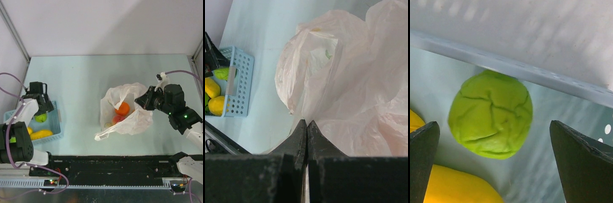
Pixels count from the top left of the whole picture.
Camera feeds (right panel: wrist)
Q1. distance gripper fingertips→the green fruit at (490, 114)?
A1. 1.5 centimeters

